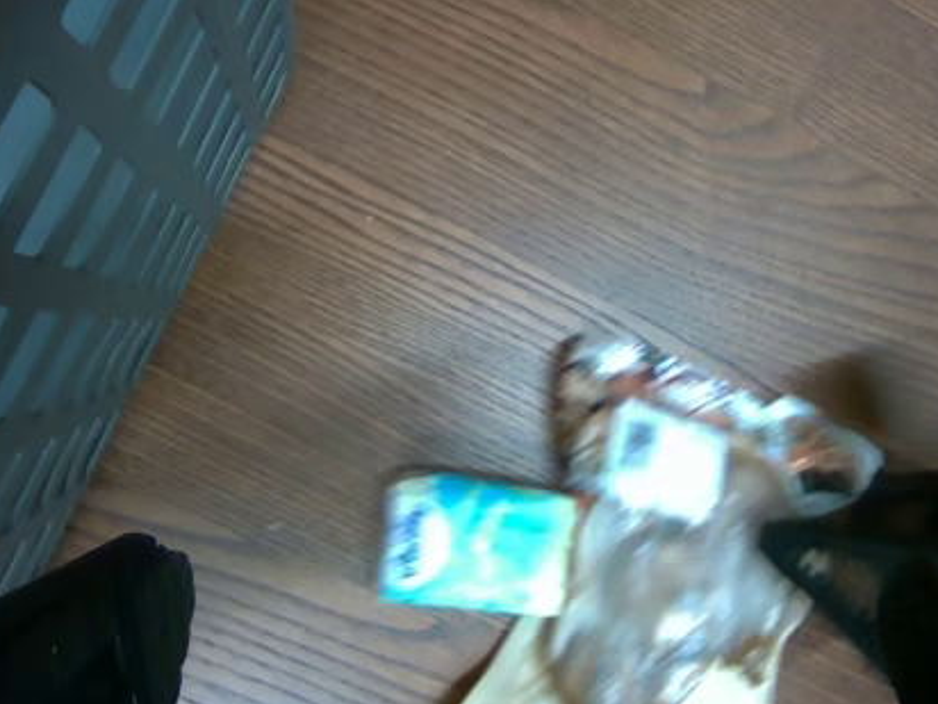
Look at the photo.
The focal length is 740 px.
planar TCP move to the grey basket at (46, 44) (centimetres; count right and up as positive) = -8.0, +5.9
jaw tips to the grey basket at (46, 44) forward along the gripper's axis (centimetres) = 6.0
